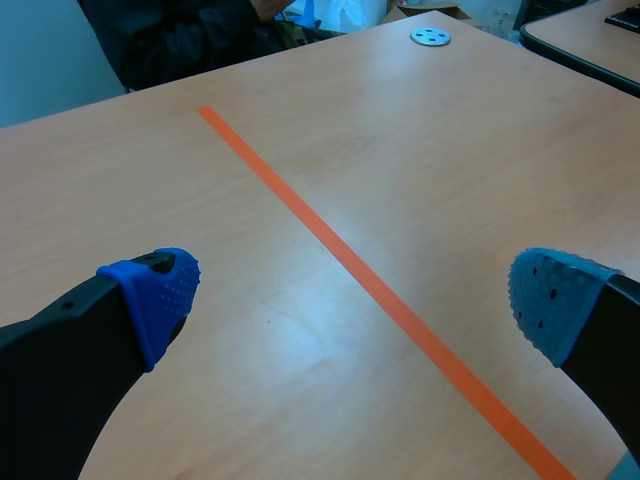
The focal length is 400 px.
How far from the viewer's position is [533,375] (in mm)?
309

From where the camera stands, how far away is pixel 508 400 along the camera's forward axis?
29.7cm

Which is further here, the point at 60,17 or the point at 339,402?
the point at 60,17

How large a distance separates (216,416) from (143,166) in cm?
30.5

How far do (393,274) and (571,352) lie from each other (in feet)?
0.907

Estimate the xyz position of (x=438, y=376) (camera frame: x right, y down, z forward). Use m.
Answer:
(0.091, 0.101, 0.308)

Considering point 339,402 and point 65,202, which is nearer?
point 339,402

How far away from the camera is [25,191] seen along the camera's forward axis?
42.4cm

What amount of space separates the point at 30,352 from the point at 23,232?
0.415 meters

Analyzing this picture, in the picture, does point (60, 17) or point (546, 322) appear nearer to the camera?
point (546, 322)

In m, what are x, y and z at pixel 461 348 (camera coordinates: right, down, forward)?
(0.114, 0.083, 0.323)

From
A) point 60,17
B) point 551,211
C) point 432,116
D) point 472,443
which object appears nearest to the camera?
point 472,443

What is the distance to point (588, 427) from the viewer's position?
28.6 cm

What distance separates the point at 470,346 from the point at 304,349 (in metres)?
0.137

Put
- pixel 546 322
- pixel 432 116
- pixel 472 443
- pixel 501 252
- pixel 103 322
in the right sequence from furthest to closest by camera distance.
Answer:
pixel 432 116 > pixel 501 252 > pixel 472 443 > pixel 546 322 > pixel 103 322

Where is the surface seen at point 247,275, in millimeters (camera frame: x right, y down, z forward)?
(-70, 26, 363)

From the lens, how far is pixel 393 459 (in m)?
0.271

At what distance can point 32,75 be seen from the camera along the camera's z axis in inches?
31.61

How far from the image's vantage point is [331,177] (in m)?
0.449

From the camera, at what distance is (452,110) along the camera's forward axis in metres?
0.538

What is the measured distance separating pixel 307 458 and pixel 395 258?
0.191 m

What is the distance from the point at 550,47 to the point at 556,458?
671 millimetres

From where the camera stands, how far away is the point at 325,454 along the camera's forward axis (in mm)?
272
